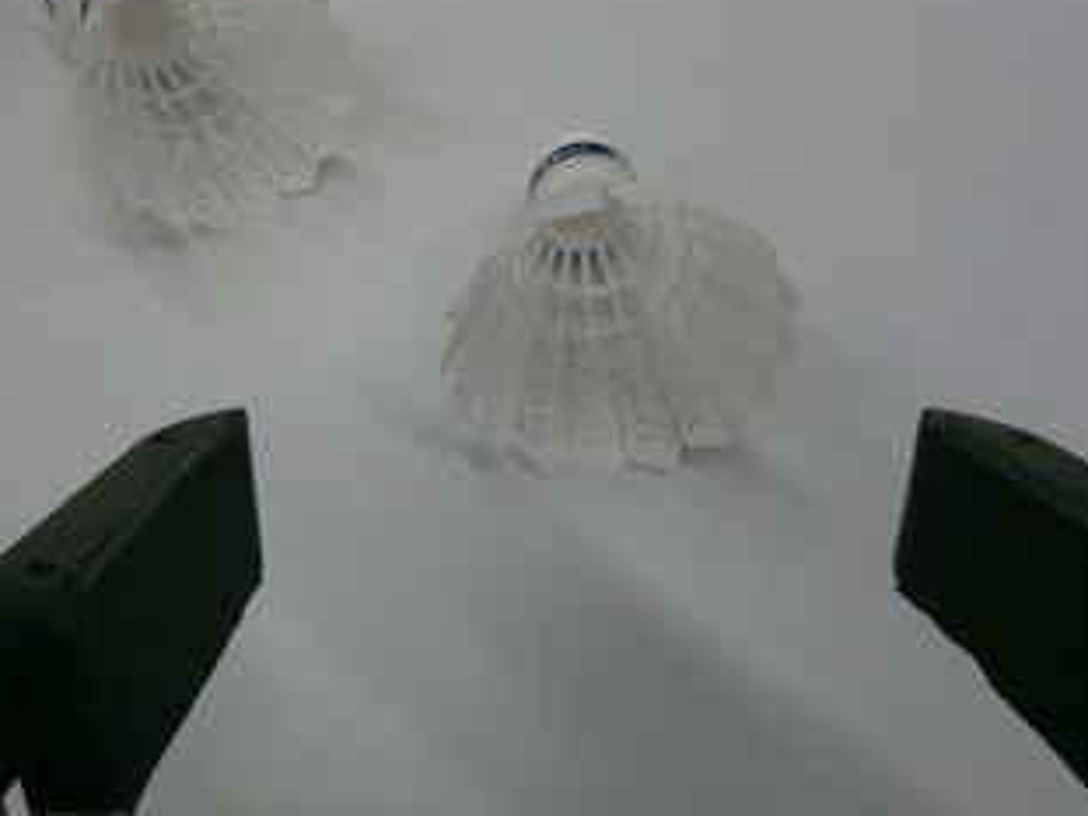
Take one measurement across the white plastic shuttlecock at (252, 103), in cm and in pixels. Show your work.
Actual size: about 7.4 cm
Endpoints: (78, 103), (348, 103)
Size in the image = 348 - 78 = 270 px
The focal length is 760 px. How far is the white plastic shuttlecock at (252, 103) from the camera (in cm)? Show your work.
Distance = focal length * actual size / size in the image = 760 * 7.4 / 270 = 20.8 cm
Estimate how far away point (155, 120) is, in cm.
20.7
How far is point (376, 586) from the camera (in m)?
0.145
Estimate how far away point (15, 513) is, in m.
0.150
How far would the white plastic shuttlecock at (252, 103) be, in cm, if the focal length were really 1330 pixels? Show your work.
Distance = focal length * actual size / size in the image = 1330 * 7.4 / 270 = 36.5 cm
